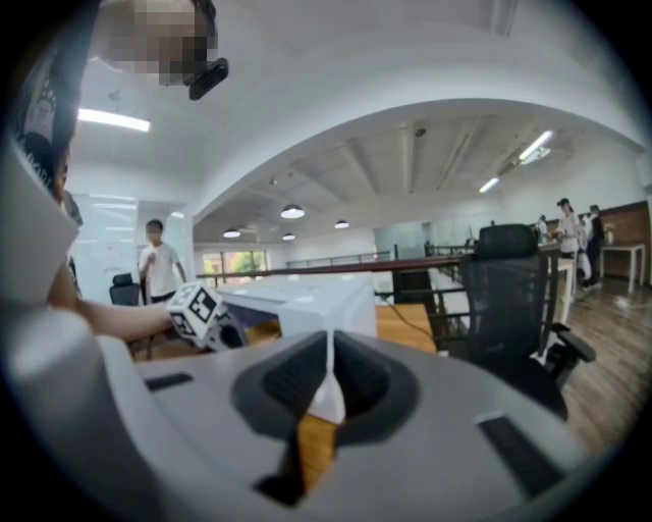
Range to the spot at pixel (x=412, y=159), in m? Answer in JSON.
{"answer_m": 3.35}
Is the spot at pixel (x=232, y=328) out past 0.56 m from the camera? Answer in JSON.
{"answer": false}
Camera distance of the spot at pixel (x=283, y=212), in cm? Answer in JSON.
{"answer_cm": 326}
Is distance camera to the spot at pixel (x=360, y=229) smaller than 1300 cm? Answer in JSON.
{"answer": true}
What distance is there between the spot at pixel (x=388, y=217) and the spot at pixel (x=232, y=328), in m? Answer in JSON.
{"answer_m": 5.78}
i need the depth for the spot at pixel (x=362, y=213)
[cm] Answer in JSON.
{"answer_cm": 565}
